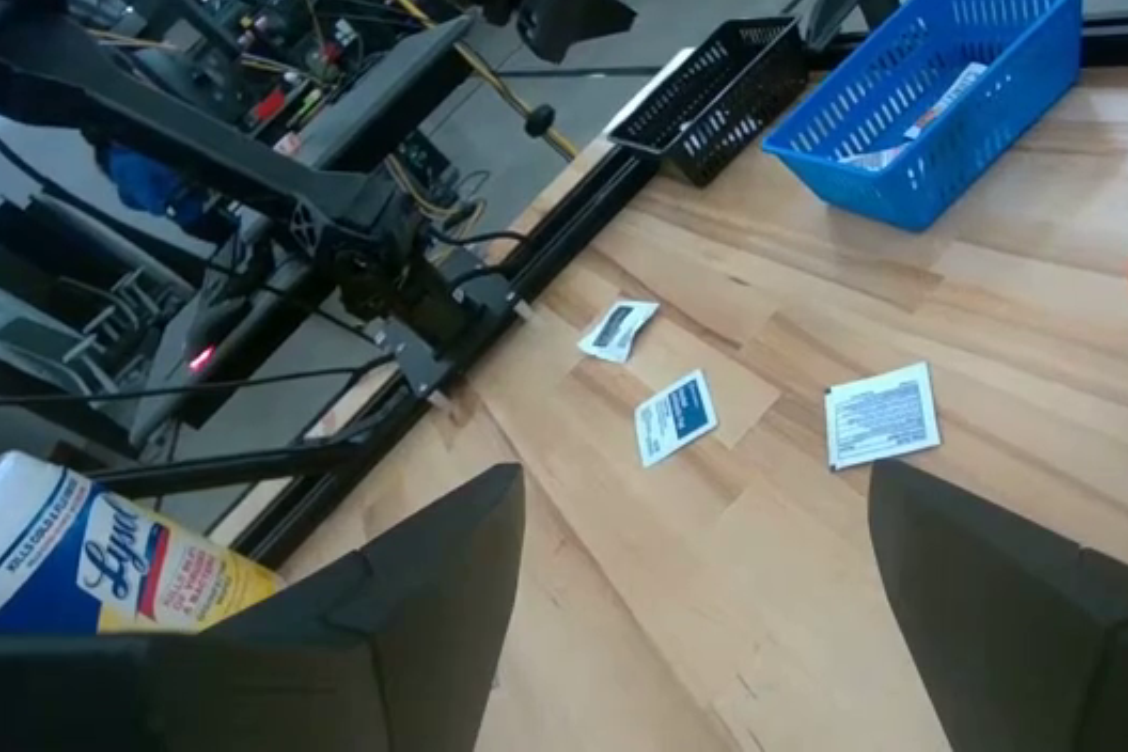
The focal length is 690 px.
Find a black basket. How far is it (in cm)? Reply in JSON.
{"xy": [740, 77], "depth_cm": 52.6}
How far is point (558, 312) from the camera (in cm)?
57.5
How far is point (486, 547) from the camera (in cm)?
8.3
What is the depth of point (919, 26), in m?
0.433
